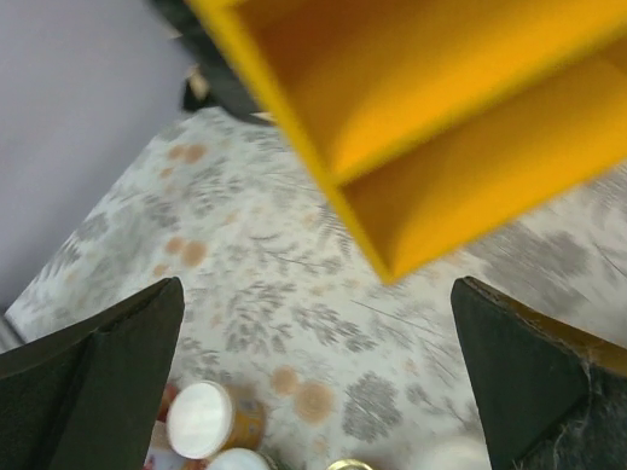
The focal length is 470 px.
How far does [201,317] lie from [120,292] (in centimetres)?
15.0

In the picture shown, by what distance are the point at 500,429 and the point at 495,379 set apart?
1.1 centimetres

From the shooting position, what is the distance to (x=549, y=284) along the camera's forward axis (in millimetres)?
432

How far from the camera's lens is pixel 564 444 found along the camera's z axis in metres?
0.082

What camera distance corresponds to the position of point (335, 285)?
52.0 cm

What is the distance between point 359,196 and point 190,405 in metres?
0.285

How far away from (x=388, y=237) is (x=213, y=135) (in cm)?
35.8

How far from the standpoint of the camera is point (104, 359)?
0.096 m

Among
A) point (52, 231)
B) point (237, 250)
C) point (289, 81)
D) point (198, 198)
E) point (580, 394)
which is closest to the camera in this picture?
point (580, 394)

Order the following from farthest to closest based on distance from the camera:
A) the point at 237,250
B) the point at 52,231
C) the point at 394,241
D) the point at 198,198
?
the point at 52,231 > the point at 198,198 > the point at 237,250 > the point at 394,241

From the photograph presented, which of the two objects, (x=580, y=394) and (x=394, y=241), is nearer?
(x=580, y=394)

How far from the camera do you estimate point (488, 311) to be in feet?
0.389

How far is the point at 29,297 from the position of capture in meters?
0.713

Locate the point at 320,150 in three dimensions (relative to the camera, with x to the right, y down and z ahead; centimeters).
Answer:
(0.6, -6.5, 36.4)

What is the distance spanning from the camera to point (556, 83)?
1.695ft

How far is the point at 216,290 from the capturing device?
0.581m

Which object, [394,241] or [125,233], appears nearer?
[394,241]

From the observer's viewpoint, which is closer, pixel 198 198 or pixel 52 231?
pixel 198 198

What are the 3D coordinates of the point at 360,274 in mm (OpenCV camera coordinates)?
(51, 43, 514)

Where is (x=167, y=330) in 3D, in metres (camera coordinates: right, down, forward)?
(-0.041, 0.027, 0.134)

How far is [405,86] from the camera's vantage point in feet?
1.190

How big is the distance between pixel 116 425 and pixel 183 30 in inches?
21.99

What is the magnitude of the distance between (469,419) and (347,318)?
152 mm
